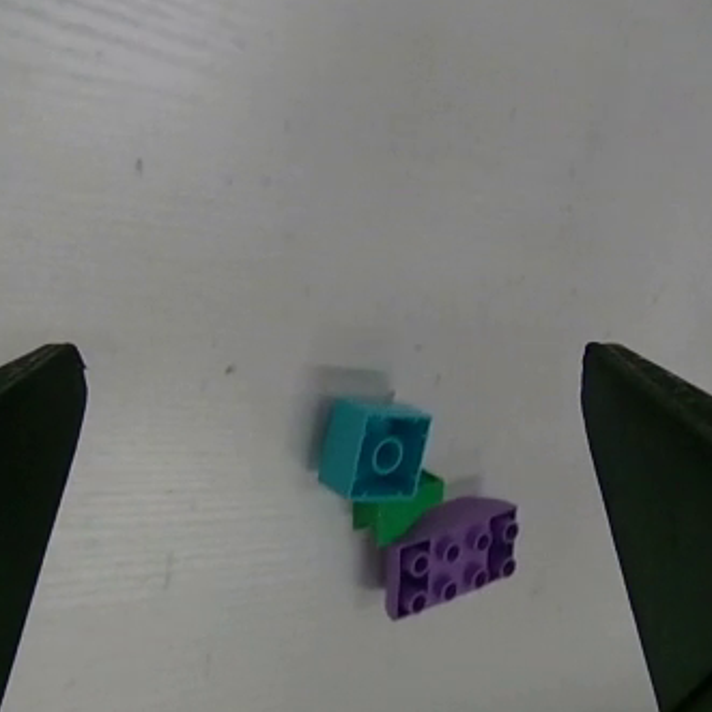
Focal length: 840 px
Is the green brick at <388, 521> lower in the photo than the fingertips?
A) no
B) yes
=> B)
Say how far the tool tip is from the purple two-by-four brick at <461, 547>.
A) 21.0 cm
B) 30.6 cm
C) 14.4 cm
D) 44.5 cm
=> A)
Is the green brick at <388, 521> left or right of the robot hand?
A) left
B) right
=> B)
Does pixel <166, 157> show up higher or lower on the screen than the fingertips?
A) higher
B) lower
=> A)
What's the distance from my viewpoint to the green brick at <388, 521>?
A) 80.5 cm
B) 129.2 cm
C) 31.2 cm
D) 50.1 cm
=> C)
